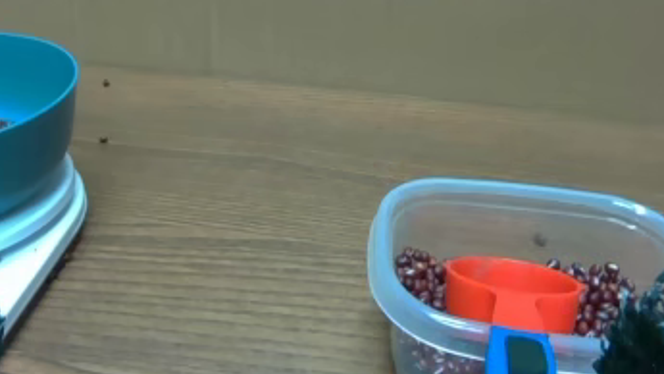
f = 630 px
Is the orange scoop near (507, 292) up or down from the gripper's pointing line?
down
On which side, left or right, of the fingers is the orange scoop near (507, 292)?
right
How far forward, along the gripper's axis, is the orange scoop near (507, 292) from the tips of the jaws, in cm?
around 14.6 centimeters
